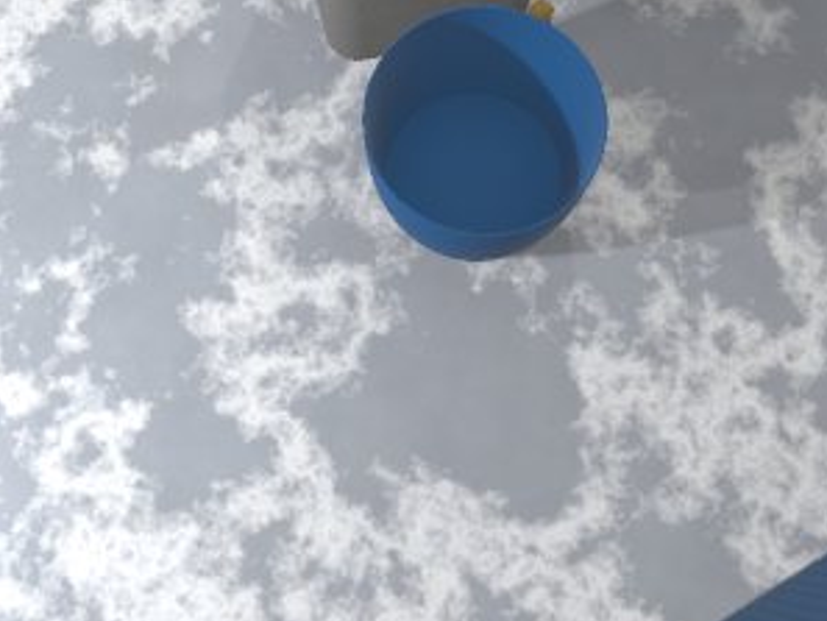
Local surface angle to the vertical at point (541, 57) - 3°
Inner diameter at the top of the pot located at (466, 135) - 15.0 cm
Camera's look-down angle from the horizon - 79°
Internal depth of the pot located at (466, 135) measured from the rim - 11.1 cm
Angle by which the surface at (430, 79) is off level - 80°
